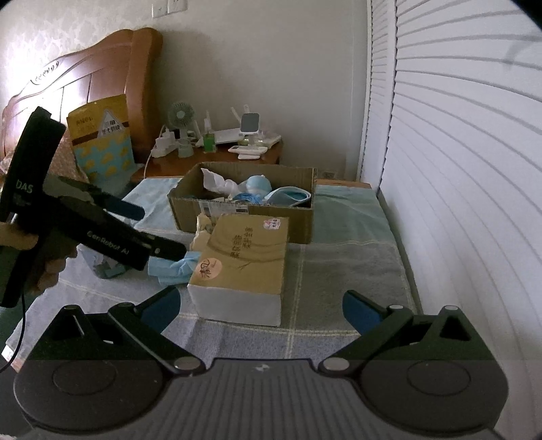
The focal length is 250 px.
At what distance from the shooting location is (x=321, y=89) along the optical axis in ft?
2.816

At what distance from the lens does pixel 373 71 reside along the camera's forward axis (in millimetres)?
685

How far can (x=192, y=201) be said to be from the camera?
362mm

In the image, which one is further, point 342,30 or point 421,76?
point 342,30

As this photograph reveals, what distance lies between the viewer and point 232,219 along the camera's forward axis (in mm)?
326

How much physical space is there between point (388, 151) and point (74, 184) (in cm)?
55.2

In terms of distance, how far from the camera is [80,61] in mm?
777

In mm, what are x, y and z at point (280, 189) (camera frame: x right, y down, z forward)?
(29, -69, 404)

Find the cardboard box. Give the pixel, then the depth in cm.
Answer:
[250,209], 34.8 cm

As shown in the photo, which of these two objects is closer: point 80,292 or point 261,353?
point 261,353

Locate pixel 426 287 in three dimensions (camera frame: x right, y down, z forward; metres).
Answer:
(0.209, 0.071, 0.267)

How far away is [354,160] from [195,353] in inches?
38.41

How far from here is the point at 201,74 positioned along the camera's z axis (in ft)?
2.915

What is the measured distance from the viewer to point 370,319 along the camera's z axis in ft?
0.315

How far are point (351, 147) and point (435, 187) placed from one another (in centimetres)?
76.6

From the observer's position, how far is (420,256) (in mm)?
299

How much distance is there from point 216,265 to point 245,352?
0.096 m
